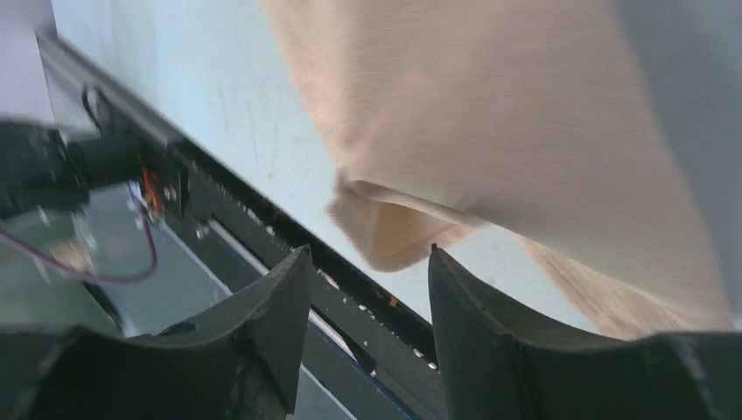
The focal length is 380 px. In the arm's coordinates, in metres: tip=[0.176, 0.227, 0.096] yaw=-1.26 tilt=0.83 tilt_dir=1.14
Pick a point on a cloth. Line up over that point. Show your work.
Cloth: pixel (478, 100)
Spot straight below the gripper: (465, 197)
Offset right in the picture ≈ 0.023 m
Offset up in the picture ≈ 0.058 m
Picture right, in the arm's axes = (cos(yaw), sin(yaw)) = (cos(-1.26), sin(-1.26)) = (0.306, -0.952)
Picture up, in the arm's axes = (-sin(yaw), cos(yaw)) = (0.952, 0.306)
Move = offset right × picture right + offset up × picture up = 0.023 × (0.306, -0.952) + 0.058 × (0.952, 0.306) = (0.062, -0.004) m
Goal = tip + move = (0.176, 0.227) + (0.062, -0.004) = (0.238, 0.223) m
Length of the move = √(0.062² + (-0.004)²) = 0.062 m
Lined up already (within 0.02 m)? 0.062 ≥ 0.02, so no
